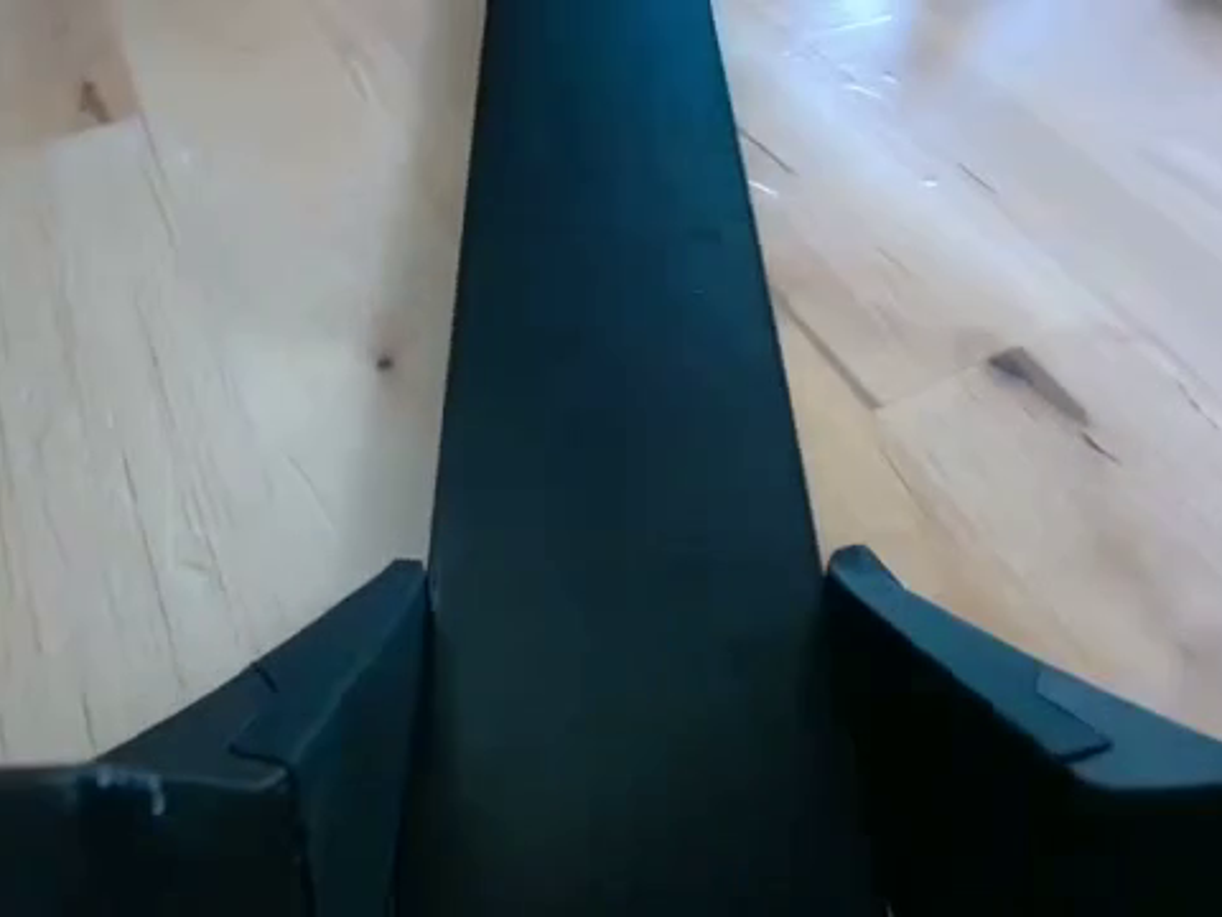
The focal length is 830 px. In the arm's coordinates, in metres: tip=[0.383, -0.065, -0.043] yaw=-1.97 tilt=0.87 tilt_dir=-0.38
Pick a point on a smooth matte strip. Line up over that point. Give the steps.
Smooth matte strip: pixel (607, 459)
Going straight down, the gripper lands at: (623, 602)
Offset right in the picture ≈ -0.003 m
Offset up in the picture ≈ 0.014 m
Picture right, in the arm's axes = (cos(yaw), sin(yaw)) = (cos(-1.97), sin(-1.97)) = (-0.389, -0.921)
Picture up, in the arm's axes = (-sin(yaw), cos(yaw)) = (0.921, -0.389)
Move = offset right × picture right + offset up × picture up = -0.003 × (-0.389, -0.921) + 0.014 × (0.921, -0.389) = (0.014, -0.003) m
Target = tip + move = (0.383, -0.065) + (0.014, -0.003) = (0.397, -0.068) m
Distance to move = √(0.014² + (-0.003)²) = 0.014 m
Lined up already (within 0.02 m)? 0.014 < 0.02, so yes
